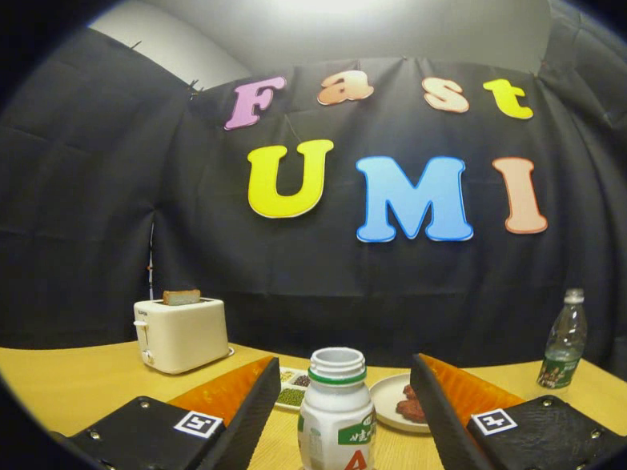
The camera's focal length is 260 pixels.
i need the depth for the spot at pixel (x=392, y=292)
Report lengths in cm.
64.5
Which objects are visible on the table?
Toaster with bread, white bottle, divided tray, plate of food, clear bottle.
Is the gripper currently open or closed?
The gripper is open.
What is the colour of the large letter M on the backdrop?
The large letter M is light blue.
Given the toaster @ (x=182, y=335) and the spot at pixel (x=441, y=184), return the one closer to the camera.
toaster @ (x=182, y=335)
